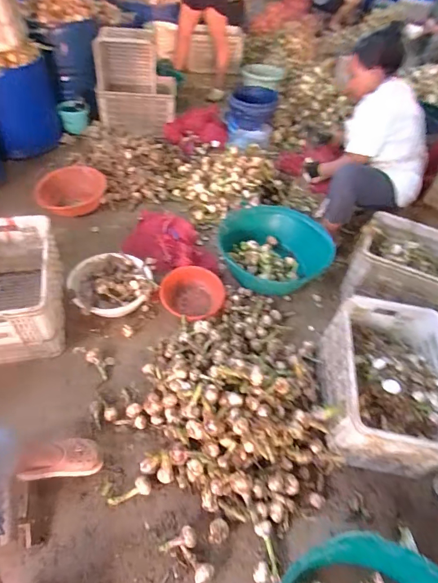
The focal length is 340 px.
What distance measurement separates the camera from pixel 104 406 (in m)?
1.209

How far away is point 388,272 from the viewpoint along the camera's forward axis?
162.0 cm

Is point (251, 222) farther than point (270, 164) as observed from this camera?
No

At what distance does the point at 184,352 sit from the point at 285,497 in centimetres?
61.8

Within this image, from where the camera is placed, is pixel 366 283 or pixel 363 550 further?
pixel 366 283

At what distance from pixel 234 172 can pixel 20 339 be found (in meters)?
1.506

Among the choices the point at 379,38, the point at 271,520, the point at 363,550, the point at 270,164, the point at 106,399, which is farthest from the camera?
the point at 270,164

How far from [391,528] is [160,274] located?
1439mm

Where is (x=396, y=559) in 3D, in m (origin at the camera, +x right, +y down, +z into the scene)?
(0.478, 0.724, 0.867)

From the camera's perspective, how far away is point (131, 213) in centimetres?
215.5

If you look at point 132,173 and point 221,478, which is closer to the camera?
point 221,478

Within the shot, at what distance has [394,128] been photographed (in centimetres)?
182.4

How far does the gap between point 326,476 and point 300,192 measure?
1883 mm

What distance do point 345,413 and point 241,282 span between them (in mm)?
850

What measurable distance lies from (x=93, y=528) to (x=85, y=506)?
0.233 feet

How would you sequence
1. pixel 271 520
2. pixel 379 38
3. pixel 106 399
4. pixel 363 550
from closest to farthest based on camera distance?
pixel 363 550, pixel 271 520, pixel 106 399, pixel 379 38

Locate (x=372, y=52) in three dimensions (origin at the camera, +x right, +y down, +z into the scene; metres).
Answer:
(0.668, -1.034, 1.719)

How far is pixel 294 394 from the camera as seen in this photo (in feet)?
3.958

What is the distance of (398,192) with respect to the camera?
189.9 cm

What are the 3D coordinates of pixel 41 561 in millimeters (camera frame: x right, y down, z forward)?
(-528, 807, 887)

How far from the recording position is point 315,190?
8.393 ft

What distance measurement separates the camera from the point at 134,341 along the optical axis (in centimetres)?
149.2

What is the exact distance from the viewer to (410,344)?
141.5 cm
